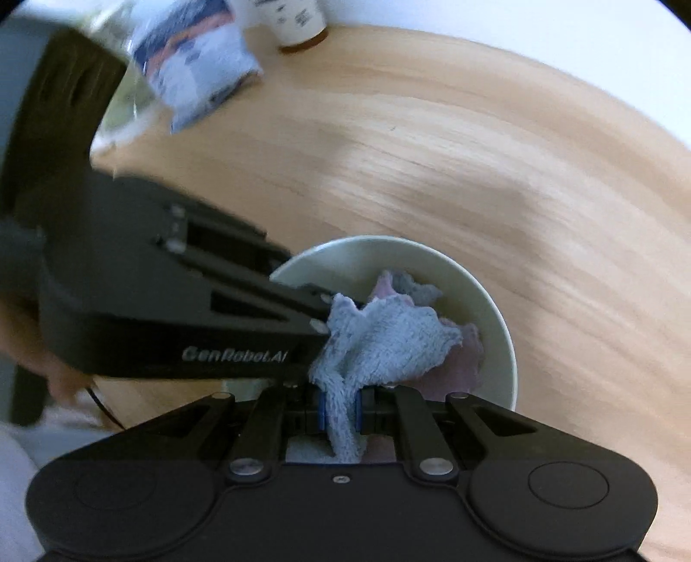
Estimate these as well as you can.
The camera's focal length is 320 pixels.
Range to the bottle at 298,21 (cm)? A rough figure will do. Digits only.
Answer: 26
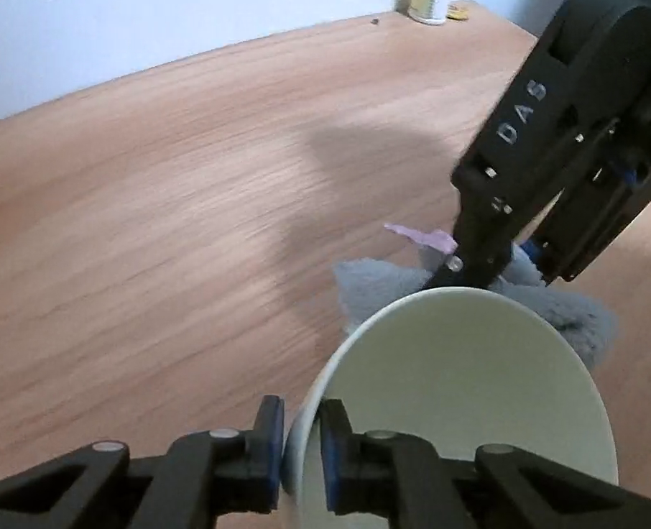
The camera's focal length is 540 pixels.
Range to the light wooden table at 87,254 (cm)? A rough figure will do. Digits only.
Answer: 26
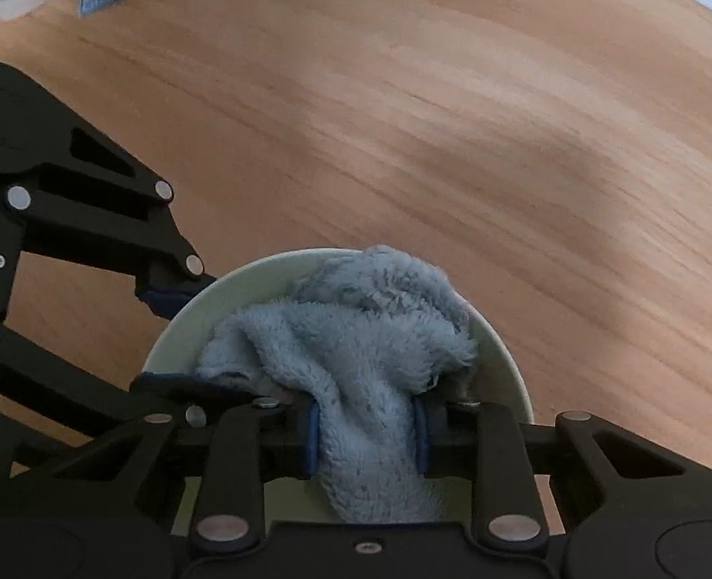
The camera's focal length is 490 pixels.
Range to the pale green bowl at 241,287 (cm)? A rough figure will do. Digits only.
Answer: 13
